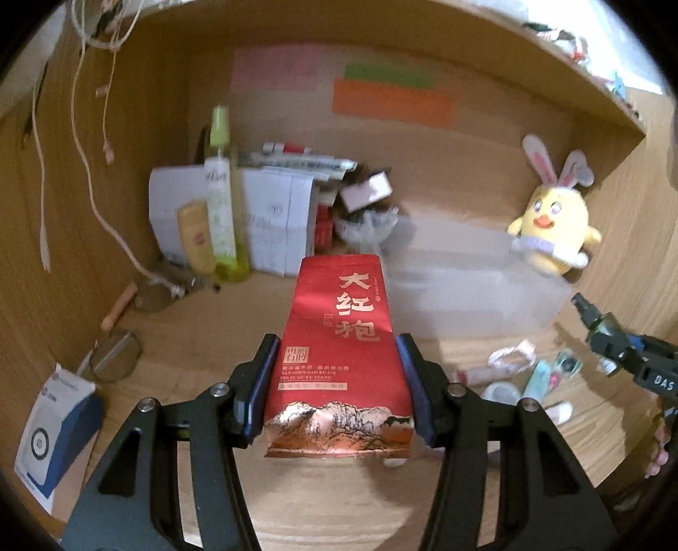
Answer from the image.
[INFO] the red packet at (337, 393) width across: 4.9 cm
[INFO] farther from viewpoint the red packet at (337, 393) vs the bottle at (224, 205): the bottle
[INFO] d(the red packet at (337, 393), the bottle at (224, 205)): 25.5 cm
